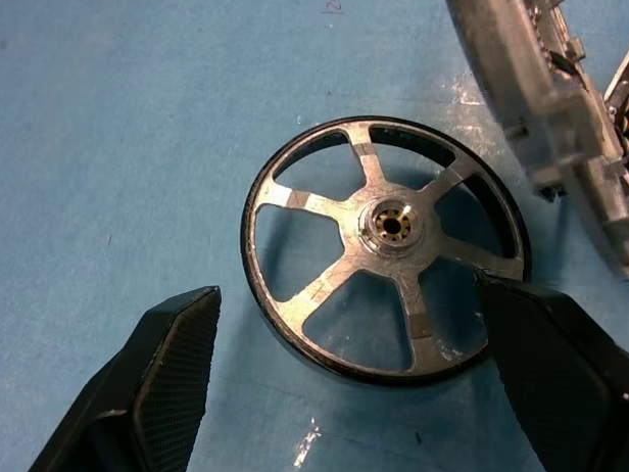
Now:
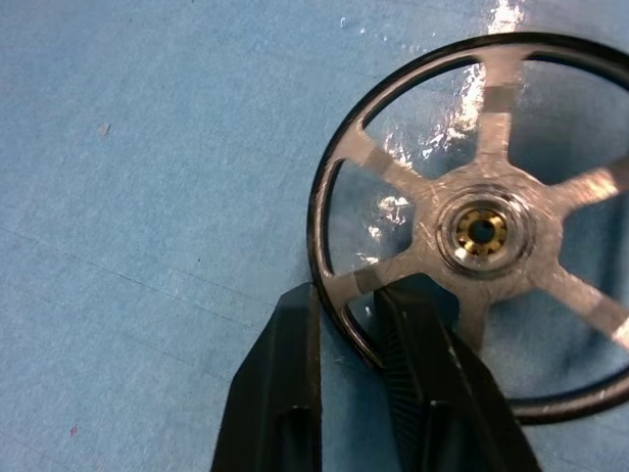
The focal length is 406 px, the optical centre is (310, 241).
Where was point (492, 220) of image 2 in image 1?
moved
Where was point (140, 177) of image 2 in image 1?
[140, 280]
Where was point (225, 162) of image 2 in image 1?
[210, 259]
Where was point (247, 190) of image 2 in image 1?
[231, 282]
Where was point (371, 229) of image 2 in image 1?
moved
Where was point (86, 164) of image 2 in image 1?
[94, 273]
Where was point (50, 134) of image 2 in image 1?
[62, 249]
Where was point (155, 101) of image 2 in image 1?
[147, 210]
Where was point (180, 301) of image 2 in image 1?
hidden
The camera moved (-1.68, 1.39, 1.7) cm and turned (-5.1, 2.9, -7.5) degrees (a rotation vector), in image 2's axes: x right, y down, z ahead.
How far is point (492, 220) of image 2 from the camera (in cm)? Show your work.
In image 1: it moved, so can't triangulate
Depth ≈ 8.5 cm
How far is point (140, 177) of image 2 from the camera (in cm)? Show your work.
In image 1: (140, 280)
Lens distortion: small
Without the rotation = (140, 280) rotated by (5.1, -2.9, 7.5) degrees = (114, 220)
Disparity in y = 220 - 177 = 43 px
Pixels from centre = 220 - 241 = -21 px
Depth = (focal length × move down - pixels from centre × move ahead) / disparity = (406 × 1.39 - (-21) × 1.7) / 43 = (564.34 - (-35.7)) / 43 = 600.04 / 43 = 14.0 cm
